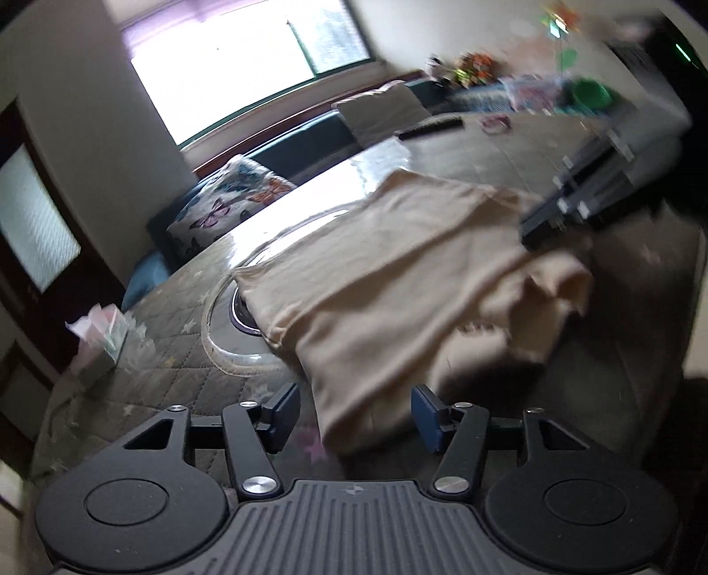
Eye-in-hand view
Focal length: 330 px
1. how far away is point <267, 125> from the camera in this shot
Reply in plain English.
The camera is 229.6 centimetres from point <267, 125>.
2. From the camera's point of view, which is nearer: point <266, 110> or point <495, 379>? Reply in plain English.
Pretty sure it's point <495, 379>.
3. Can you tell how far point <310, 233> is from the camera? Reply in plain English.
The depth is 43.0 centimetres.
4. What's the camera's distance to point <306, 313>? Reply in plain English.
25.0 centimetres or so.
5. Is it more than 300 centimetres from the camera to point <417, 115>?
No
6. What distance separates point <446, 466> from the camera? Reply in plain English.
Close to 6.9 centimetres.
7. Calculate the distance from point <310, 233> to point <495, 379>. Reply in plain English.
They're about 32.5 centimetres apart.
